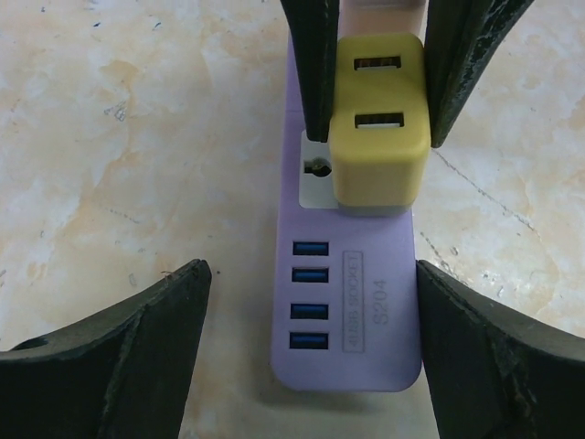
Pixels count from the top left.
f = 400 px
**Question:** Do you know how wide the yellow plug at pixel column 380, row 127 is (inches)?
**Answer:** ~1.0in

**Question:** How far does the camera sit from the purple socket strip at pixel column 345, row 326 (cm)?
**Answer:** ~12.7cm

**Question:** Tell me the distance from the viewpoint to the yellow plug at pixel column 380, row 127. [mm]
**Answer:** ~101mm

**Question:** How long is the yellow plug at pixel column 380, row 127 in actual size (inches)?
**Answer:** ~2.1in

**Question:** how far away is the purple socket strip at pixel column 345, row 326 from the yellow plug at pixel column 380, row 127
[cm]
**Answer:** ~6.4cm

